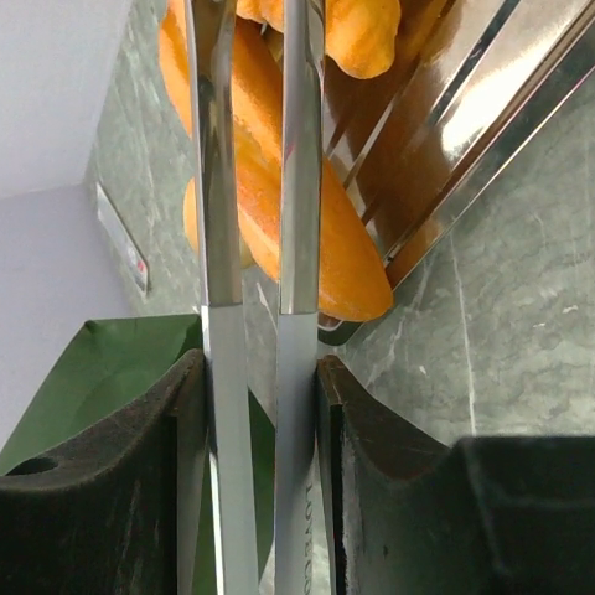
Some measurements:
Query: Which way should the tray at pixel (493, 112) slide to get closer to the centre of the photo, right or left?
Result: left
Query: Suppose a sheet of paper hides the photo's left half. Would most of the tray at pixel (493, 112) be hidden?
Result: no
